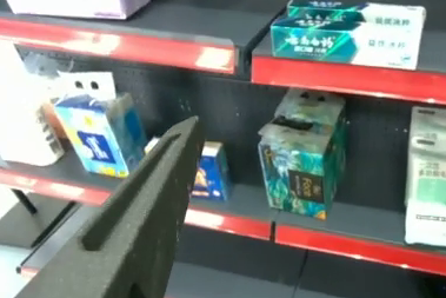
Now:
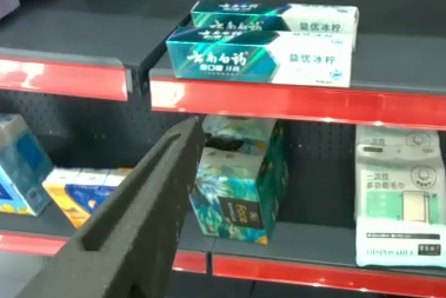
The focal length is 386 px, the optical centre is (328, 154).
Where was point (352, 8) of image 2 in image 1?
[420, 8]
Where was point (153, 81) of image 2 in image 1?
[254, 60]
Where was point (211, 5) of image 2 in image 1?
[302, 2]
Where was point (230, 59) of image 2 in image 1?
[319, 42]
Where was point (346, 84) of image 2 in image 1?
[413, 67]
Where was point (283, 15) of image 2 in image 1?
[362, 11]
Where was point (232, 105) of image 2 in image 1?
[318, 81]
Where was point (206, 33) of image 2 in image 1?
[301, 21]
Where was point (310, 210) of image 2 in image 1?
[363, 194]
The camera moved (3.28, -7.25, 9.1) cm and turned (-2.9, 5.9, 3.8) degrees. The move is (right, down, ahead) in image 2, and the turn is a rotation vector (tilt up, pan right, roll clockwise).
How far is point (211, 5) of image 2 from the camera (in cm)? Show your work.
Match in image 1: (302, 2)
Lens distortion: small
Without the rotation = (302, 2) rotated by (2.9, -5.9, -3.8) degrees = (250, -20)
Shift in x = 250 − 211 = 39 px
Pixels from centre = 250 − 328 = -78 px
Depth = (focal length × move right − pixels from centre × move ahead) / shift = (386 × 3.28 − (-78) × 9.1) / 39 = (1266.08 − (-709.8)) / 39 = 1975.88 / 39 = 50.7 cm
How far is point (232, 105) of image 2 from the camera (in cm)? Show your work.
Match in image 1: (318, 81)
Lens distortion: small
Without the rotation = (318, 81) rotated by (2.9, -5.9, -3.8) degrees = (272, 62)
Shift in y = 62 − 105 = -43 px
Pixels from centre = 62 − 154 = -92 px
Depth = (focal length × move down − pixels from centre × move ahead) / shift = (386 × (-7.25) − (-92) × 9.1) / (-43) = (-2798.5 − (-837.2)) / (-43) = -1961.3 / (-43) = 45.6 cm
